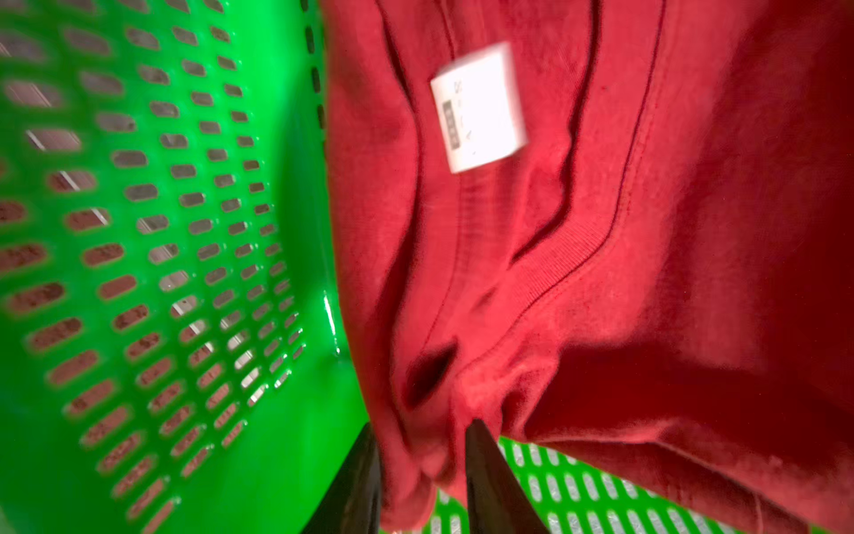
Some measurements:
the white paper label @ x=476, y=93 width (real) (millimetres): 21
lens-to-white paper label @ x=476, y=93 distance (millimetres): 78
